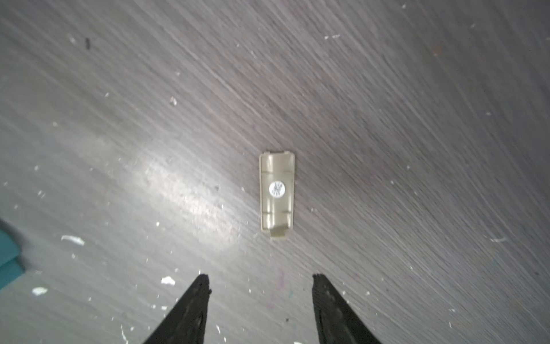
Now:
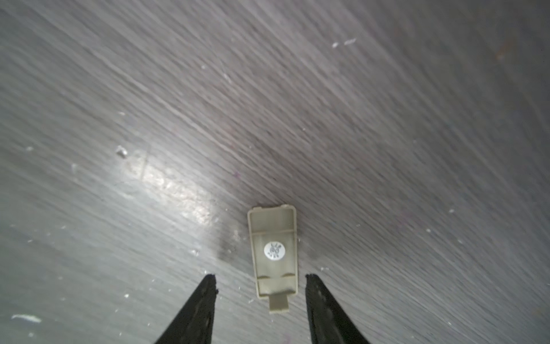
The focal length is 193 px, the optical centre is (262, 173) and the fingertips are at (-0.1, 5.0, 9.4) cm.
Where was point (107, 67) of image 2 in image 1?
[173, 40]
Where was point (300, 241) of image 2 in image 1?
[296, 184]
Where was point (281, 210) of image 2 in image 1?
[284, 156]
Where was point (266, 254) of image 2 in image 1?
[270, 192]
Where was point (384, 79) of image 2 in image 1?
[358, 63]
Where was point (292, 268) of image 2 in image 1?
[289, 207]
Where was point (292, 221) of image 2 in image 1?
[291, 166]
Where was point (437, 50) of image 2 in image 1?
[393, 46]
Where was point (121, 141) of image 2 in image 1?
[173, 93]
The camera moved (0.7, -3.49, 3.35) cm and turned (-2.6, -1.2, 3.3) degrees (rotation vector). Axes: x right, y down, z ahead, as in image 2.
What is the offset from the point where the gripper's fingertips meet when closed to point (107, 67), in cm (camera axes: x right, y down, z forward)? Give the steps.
Same point in image 1: (173, 40)
Lens distortion: small
Without the rotation = (173, 40) rotated by (2.6, 1.2, -3.3) degrees = (167, 34)
Shift in x = 167 − 107 = 60 px
Pixels from centre = 167 − 262 = -95 px
Depth = (focal length × move right − pixels from centre × move ahead) ÷ shift = (193 × 0.7 − (-95) × 3.35) ÷ 60 = (135.1 − (-318.25)) ÷ 60 = 453.35 ÷ 60 = 7.6 cm
Right of the camera ≈ -6.1 cm
Down from the camera ≈ -3.9 cm
From the fingertips = (right, down, depth) − fingertips = (-6.1, -3.9, 7.6) − (-0.1, 5.0, 9.4) = (-6.0, -8.9, -1.8) cm
Would closing now pinch that exact spot? no
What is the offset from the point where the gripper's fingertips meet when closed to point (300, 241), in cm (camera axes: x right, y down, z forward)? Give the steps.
Same point in image 1: (296, 184)
Lens distortion: small
Without the rotation = (296, 184) rotated by (2.6, 1.2, -3.3) degrees = (300, 173)
Shift in y = 173 − 241 = -68 px
Pixels from centre = 173 − 173 = 0 px
Depth = (focal length × move down − pixels from centre × move ahead) ÷ shift = (193 × (-3.49) − 0 × 3.35) ÷ (-68) = (-673.57 − 0) ÷ (-68) = -673.57 ÷ (-68) = 9.9 cm
Right of the camera ≈ 1.9 cm
Down from the camera ≈ 3.3 cm
From the fingertips = (right, down, depth) − fingertips = (1.9, 3.3, 9.9) − (-0.1, 5.0, 9.4) = (2.0, -1.7, 0.5) cm
Would closing now pinch that exact spot? maybe
